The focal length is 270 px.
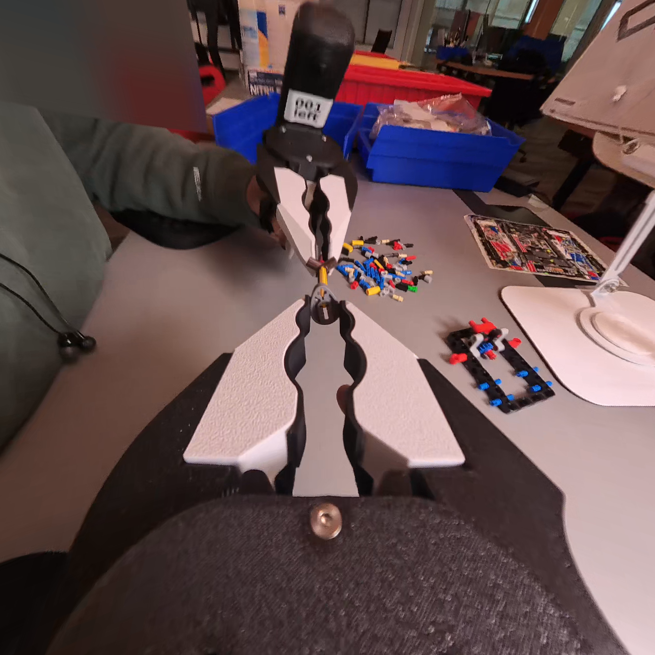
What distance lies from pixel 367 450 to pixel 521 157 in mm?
4654

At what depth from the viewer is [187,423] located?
0.234 ft

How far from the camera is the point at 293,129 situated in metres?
0.259

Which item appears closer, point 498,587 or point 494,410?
point 498,587

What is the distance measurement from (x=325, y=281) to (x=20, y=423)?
23.0 centimetres

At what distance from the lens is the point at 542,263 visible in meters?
0.416

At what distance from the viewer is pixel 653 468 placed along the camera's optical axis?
0.217 meters

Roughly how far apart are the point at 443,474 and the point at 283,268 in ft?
1.033

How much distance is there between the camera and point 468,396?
0.245 meters

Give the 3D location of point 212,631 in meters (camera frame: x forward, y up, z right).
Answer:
(0.038, -0.042, -0.016)

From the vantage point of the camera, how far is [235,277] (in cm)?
32.6

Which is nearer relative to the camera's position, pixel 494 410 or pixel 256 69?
pixel 494 410

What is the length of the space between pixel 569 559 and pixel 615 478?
0.250 m

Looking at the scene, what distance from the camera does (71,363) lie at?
228 millimetres

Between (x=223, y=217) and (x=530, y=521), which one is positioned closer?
(x=530, y=521)

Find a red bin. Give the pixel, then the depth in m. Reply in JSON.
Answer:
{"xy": [407, 83], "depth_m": 0.651}

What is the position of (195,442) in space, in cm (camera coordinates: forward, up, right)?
(6.7, -2.8, -3.2)

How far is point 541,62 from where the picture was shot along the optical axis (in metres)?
2.448
